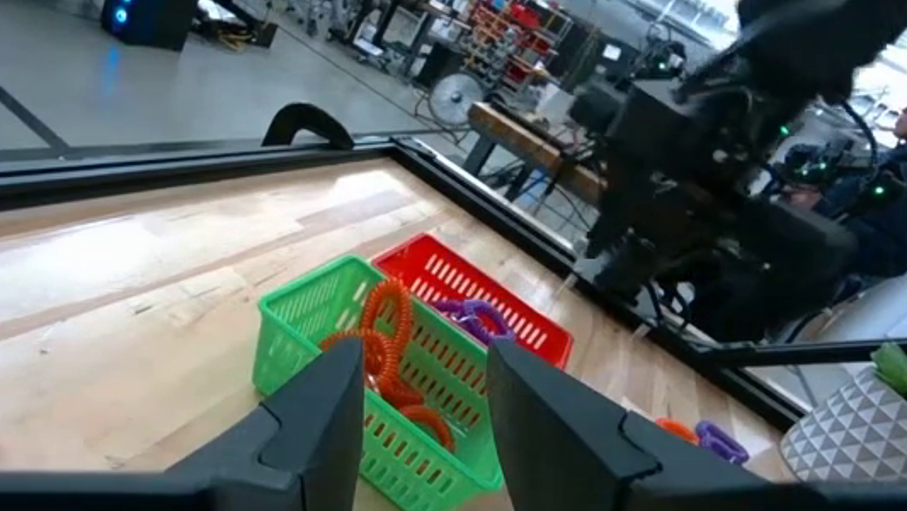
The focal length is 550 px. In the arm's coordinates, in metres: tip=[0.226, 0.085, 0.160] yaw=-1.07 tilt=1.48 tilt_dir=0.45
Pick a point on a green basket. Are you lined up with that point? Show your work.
Green basket: at (429, 479)
Where the gripper would land, going straight down: below the picture
Offset right in the picture ≈ 0.075 m
Offset up in the picture ≈ 0.108 m
Picture right, in the arm's axes = (cos(yaw), sin(yaw)) = (cos(-1.07), sin(-1.07)) = (0.480, -0.877)
Picture up, in the arm's axes = (-sin(yaw), cos(yaw)) = (0.877, 0.480)
Move = offset right × picture right + offset up × picture up = 0.075 × (0.480, -0.877) + 0.108 × (0.877, 0.480) = (0.131, -0.014) m
Target = tip + move = (0.226, 0.085) + (0.131, -0.014) = (0.357, 0.071) m
Distance to move = √(0.131² + (-0.014)²) = 0.132 m
Lined up (within 0.02 m)? 0.132 ≥ 0.02, so no
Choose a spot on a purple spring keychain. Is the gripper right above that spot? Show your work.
Purple spring keychain: at (463, 310)
Where the gripper would land, going straight down: below the picture
Offset right in the picture ≈ 0.106 m
Offset up in the picture ≈ 0.268 m
Picture right, in the arm's axes = (cos(yaw), sin(yaw)) = (cos(-1.07), sin(-1.07)) = (0.480, -0.877)
Picture up, in the arm's axes = (-sin(yaw), cos(yaw)) = (0.877, 0.480)
Move = offset right × picture right + offset up × picture up = 0.106 × (0.480, -0.877) + 0.268 × (0.877, 0.480) = (0.286, 0.036) m
Target = tip + move = (0.226, 0.085) + (0.286, 0.036) = (0.512, 0.121) m
Distance to move = √(0.286² + 0.036²) = 0.288 m
Lined up (within 0.02 m)? 0.288 ≥ 0.02, so no
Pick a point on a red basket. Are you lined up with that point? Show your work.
Red basket: at (441, 276)
Where the gripper would land, going straight down: below the picture
Offset right in the picture ≈ 0.095 m
Offset up in the picture ≈ 0.324 m
Picture right, in the arm's axes = (cos(yaw), sin(yaw)) = (cos(-1.07), sin(-1.07)) = (0.480, -0.877)
Picture up, in the arm's axes = (-sin(yaw), cos(yaw)) = (0.877, 0.480)
Move = offset right × picture right + offset up × picture up = 0.095 × (0.480, -0.877) + 0.324 × (0.877, 0.480) = (0.330, 0.072) m
Target = tip + move = (0.226, 0.085) + (0.330, 0.072) = (0.556, 0.157) m
Distance to move = √(0.330² + 0.072²) = 0.338 m
Lined up (within 0.02 m)? 0.338 ≥ 0.02, so no
